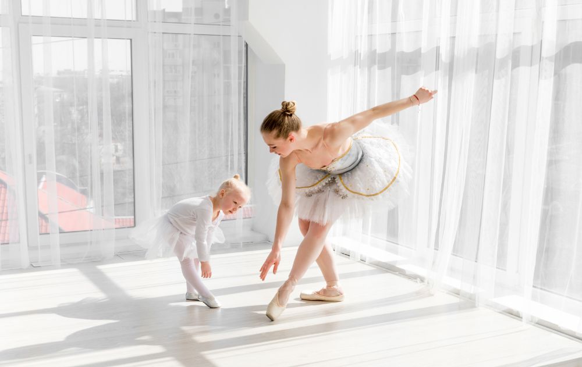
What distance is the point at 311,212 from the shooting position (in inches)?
130

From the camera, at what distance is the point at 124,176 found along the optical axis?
4.61 m

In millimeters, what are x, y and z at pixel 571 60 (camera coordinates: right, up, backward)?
(1314, 578, -2867)

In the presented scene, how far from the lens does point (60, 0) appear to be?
13.8 ft

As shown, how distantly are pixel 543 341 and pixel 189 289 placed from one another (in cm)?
188

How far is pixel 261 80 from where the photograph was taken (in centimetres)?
504

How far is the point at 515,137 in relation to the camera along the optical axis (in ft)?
10.4

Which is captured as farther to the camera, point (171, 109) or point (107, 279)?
point (171, 109)

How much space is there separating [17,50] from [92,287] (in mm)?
1714

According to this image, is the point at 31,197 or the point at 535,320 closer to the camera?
the point at 535,320

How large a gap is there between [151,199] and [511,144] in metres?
2.64

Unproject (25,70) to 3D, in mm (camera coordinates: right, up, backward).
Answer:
(-1814, 776, -4184)

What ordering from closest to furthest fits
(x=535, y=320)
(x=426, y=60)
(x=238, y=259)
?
(x=535, y=320) < (x=426, y=60) < (x=238, y=259)

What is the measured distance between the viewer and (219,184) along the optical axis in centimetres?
486

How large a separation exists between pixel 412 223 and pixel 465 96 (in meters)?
0.93

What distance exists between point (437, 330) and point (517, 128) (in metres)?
1.11

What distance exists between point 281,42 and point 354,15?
1.96 feet

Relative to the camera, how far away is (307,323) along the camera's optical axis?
3.14 metres

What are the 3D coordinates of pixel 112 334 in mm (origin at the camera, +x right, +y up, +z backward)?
(-859, -724, -2936)

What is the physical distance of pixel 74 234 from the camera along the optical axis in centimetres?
448

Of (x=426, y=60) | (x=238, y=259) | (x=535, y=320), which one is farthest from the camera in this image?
(x=238, y=259)

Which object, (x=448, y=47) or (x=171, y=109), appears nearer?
(x=448, y=47)

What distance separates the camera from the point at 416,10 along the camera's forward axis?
12.5ft
